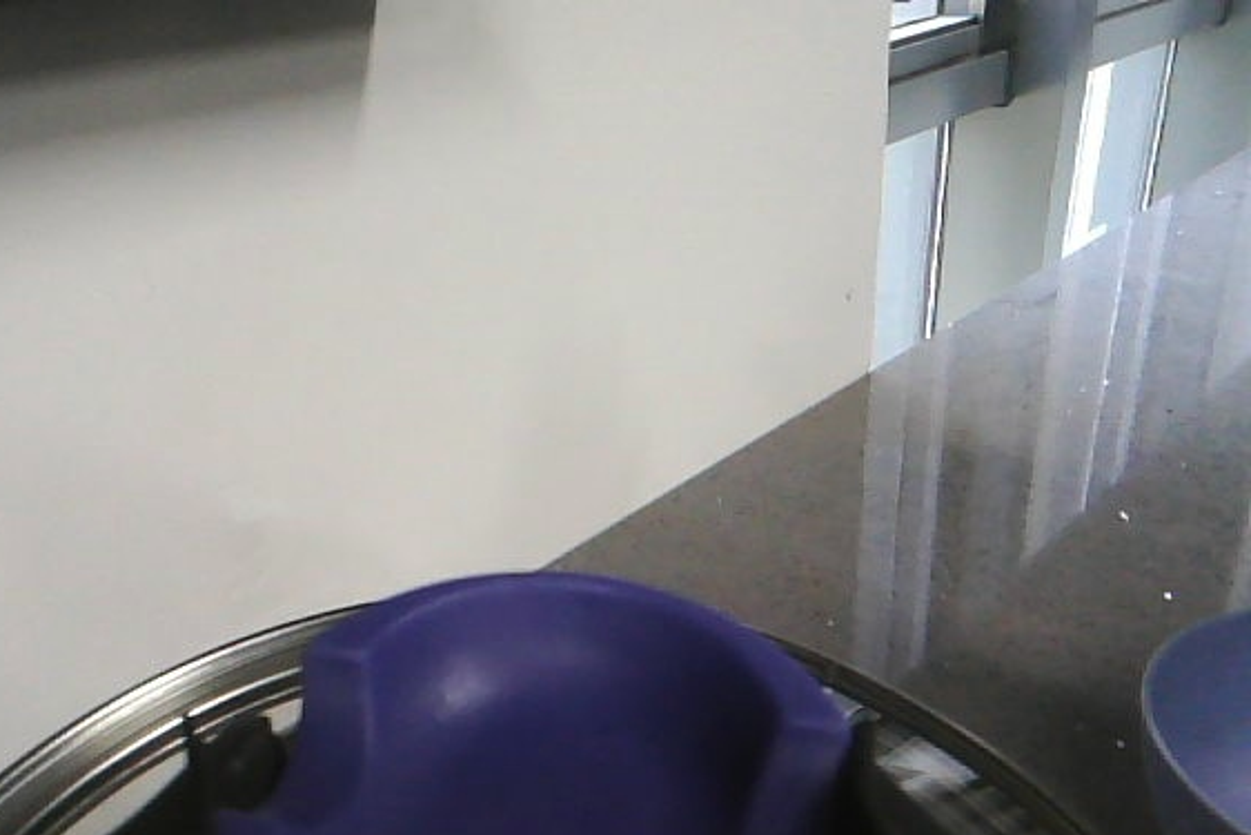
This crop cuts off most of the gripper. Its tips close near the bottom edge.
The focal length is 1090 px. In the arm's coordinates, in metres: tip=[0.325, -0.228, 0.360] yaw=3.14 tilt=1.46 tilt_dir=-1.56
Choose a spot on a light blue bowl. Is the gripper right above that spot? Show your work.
Light blue bowl: pixel (1198, 673)
Going straight down, the gripper lands at: (536, 802)
Error right in the image: about 0.211 m
Error up in the image: about 0.219 m
Image right, in the arm's axes = (cos(yaw), sin(yaw)) = (cos(3.14), sin(3.14)) = (-1.000, 0.002)
Image up, in the arm's axes = (-sin(yaw), cos(yaw)) = (-0.002, -1.000)
Move = error right * image right + error up * image up = 0.211 * (-1.000, 0.002) + 0.219 * (-0.002, -1.000) = (-0.211, -0.219) m
Target = tip + move = (0.325, -0.228) + (-0.211, -0.219) = (0.114, -0.447) m
Length of the move = sqrt((-0.211)^2 + (-0.219)^2) = 0.304 m
Lined up (within 0.02 m)? 0.304 >= 0.02, so no
